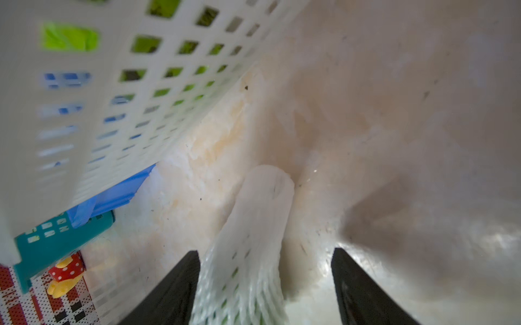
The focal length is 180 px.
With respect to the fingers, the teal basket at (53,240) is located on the left.
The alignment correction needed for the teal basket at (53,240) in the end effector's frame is 28 cm to the left and 11 cm down.
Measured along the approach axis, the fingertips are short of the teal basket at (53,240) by 11 cm.
